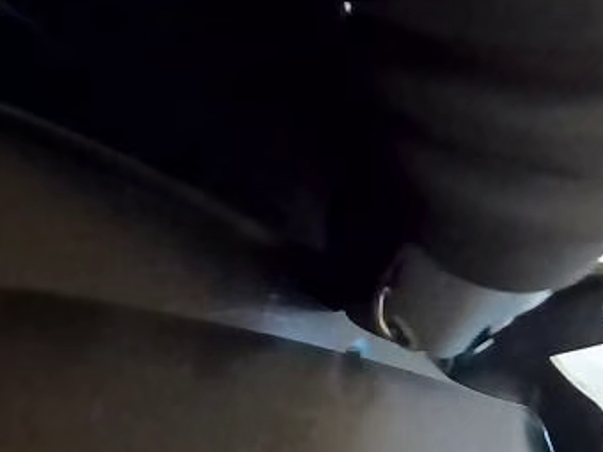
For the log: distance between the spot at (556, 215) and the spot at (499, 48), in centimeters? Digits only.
3.5
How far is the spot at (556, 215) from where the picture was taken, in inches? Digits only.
4.2
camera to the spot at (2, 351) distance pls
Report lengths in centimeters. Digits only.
8.8
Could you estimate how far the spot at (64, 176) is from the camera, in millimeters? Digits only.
108
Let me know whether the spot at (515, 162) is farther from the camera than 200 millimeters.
No.
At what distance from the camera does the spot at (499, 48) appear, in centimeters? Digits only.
8.7
